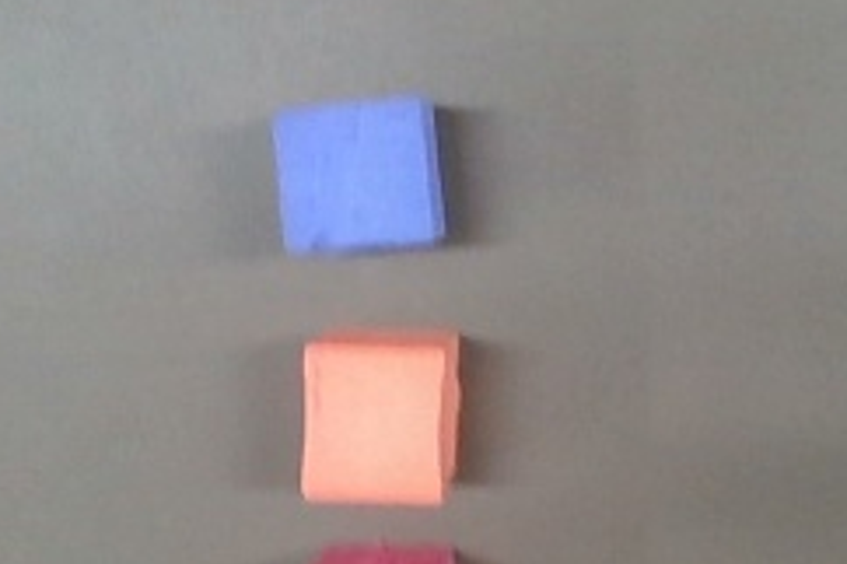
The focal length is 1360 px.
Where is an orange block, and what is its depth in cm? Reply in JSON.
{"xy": [376, 383], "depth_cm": 56.5}
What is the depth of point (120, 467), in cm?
63.4
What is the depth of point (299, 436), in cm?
62.5
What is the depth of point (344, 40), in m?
0.60
